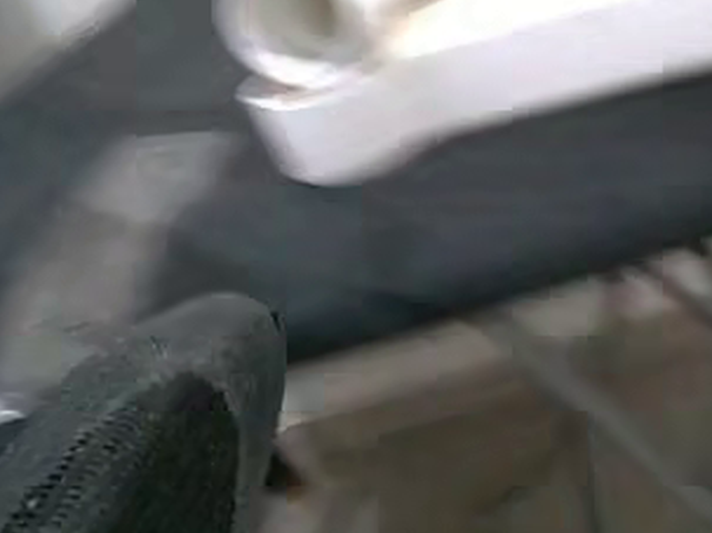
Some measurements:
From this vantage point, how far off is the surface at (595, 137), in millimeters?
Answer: 313 millimeters
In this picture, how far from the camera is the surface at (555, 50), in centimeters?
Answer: 32.4 centimeters
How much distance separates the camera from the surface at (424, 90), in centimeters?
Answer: 33.9 centimeters
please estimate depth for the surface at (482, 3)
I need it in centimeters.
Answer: 36.7 centimeters
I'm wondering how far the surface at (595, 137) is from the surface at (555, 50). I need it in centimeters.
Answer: 3.5 centimeters
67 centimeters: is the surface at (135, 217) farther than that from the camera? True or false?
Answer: false
